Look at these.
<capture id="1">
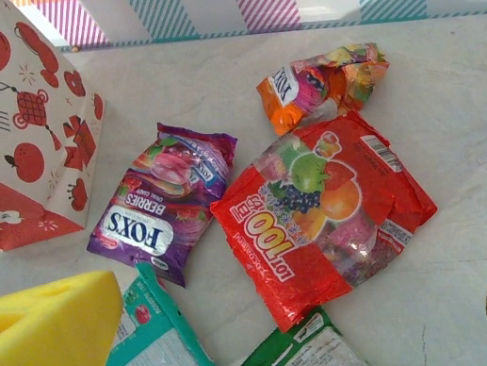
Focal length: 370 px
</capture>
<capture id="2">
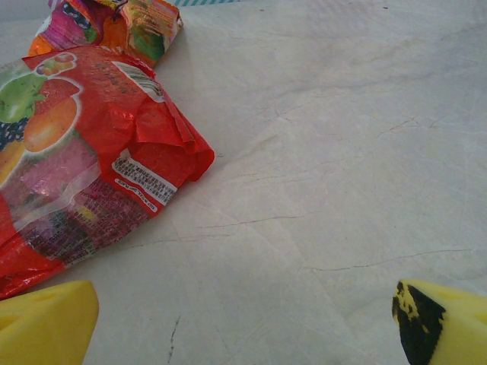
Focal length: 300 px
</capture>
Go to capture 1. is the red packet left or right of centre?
right
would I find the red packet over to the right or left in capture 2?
left
